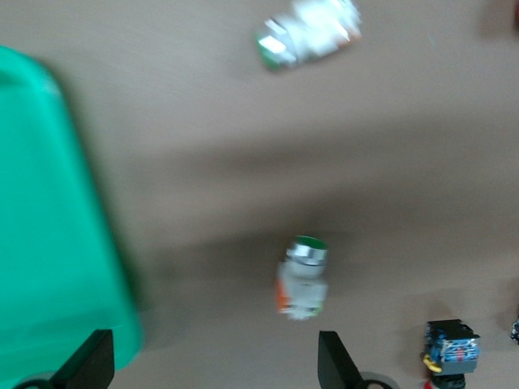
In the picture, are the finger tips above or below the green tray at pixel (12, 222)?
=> Below
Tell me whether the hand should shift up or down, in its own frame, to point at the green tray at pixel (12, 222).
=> Up
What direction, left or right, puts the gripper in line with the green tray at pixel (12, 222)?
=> Left
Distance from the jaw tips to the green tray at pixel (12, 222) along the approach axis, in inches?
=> About 4.7 inches
